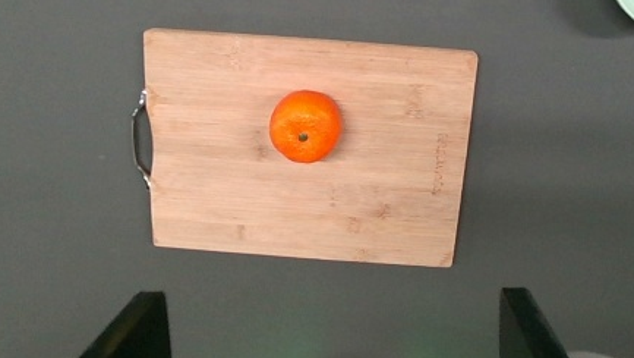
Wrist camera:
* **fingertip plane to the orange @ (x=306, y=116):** 36.5 cm
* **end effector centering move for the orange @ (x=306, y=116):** Left by 5.1 cm, up by 2.6 cm
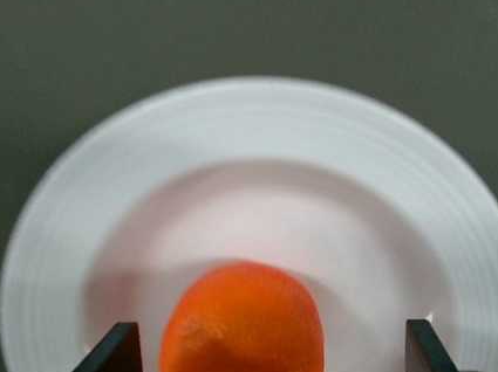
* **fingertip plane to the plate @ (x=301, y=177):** 3.0 cm
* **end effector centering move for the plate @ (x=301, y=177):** Right by 1.0 cm, up by 6.1 cm
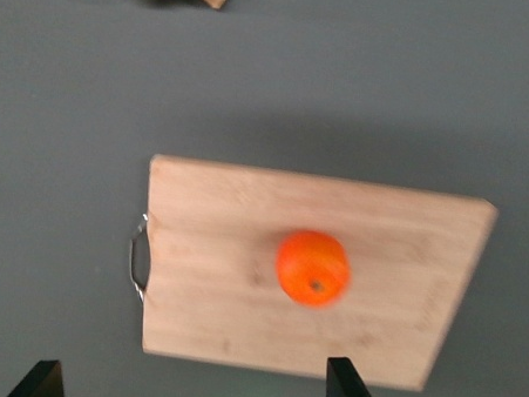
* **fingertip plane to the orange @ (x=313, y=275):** 24.6 cm
